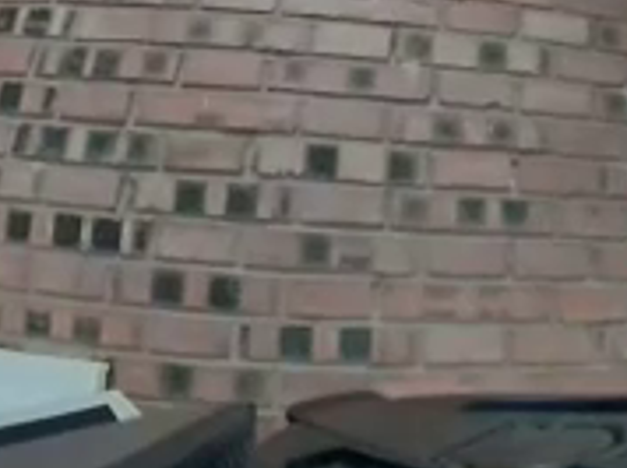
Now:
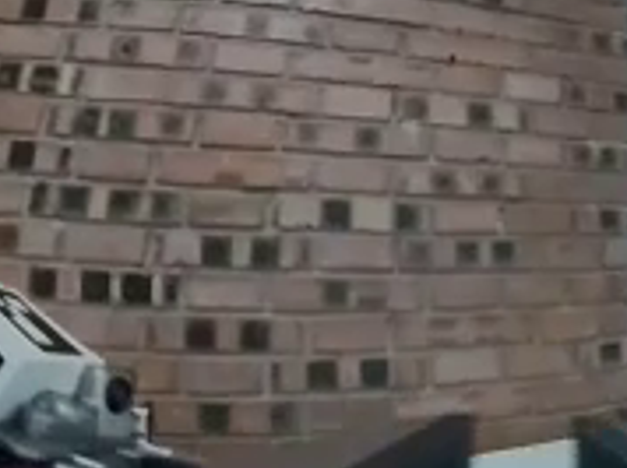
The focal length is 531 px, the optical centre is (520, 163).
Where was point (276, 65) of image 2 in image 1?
[267, 1]
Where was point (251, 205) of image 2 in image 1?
[230, 149]
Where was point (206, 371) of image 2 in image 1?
[170, 328]
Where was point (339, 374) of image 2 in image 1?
[315, 343]
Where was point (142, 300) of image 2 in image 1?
[111, 247]
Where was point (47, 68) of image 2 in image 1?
[41, 11]
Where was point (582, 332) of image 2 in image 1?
[610, 313]
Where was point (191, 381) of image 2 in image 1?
[155, 338]
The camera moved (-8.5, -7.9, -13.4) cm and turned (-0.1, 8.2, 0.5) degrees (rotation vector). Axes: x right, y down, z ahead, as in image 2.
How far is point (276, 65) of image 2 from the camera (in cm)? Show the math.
In image 1: (267, 1)
Lens distortion: too large to triangulate
Depth by eye ≈ 79.8 cm
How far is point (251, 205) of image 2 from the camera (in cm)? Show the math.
In image 1: (230, 149)
Lens distortion: too large to triangulate
Depth by eye ≈ 74.3 cm
